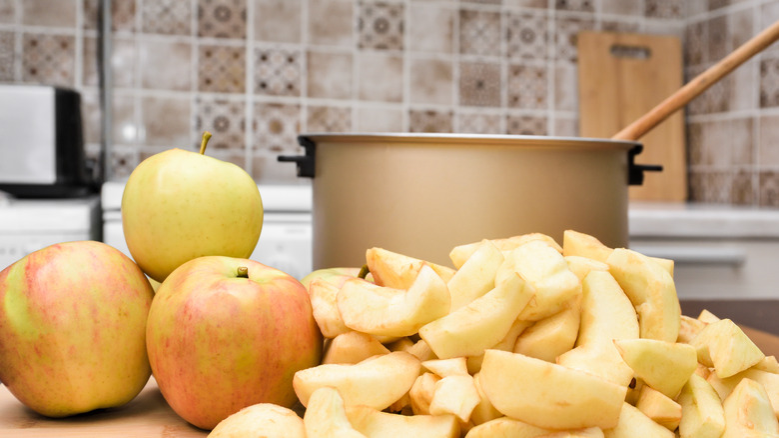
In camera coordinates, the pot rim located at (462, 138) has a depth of 69.0 cm.
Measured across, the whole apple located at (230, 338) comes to 8.2 cm.
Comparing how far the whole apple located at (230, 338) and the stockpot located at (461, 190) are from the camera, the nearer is the whole apple.
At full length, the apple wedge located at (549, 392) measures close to 6.7 cm.
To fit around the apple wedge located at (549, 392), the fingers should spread 2.9 cm.
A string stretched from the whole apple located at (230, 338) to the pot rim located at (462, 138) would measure 21.6 cm.
